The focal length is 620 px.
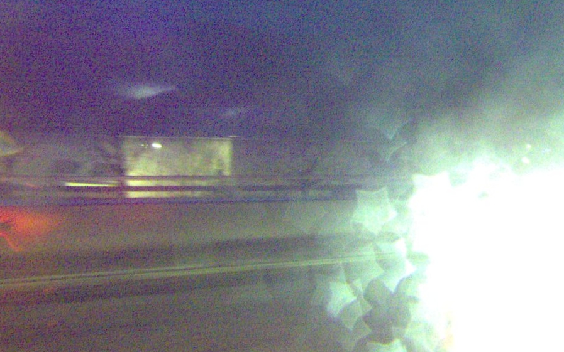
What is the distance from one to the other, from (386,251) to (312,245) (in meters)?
1.21

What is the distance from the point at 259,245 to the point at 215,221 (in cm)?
67

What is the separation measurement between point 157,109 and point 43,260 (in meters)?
32.7

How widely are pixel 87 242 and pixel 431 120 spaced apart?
134 feet

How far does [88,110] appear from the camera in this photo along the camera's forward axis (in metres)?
37.5

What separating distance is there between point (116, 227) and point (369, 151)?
69719mm

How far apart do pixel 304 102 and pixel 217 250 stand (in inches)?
1398

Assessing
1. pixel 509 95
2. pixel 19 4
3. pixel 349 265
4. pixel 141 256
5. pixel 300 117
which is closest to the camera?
pixel 141 256

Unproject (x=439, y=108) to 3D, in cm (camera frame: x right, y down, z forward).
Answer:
(1171, -481, 4514)

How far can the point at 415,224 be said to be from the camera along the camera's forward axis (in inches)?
373

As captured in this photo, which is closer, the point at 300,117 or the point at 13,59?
the point at 13,59

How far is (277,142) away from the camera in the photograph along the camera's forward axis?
59990 millimetres

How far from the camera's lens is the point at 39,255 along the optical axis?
7077mm

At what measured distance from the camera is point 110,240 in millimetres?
7474

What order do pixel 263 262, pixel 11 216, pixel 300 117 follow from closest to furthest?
pixel 11 216 → pixel 263 262 → pixel 300 117

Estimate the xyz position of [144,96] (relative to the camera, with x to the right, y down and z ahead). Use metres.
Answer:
(-8.42, -4.74, 38.75)

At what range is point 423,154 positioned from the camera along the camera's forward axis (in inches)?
1807

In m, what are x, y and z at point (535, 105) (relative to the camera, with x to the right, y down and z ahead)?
(19.46, -5.17, 46.30)

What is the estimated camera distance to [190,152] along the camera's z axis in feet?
173

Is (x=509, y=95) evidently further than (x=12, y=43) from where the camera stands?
Yes

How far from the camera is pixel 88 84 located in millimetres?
34345

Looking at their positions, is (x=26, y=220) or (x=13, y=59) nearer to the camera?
(x=26, y=220)

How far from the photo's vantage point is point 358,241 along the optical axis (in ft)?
29.3
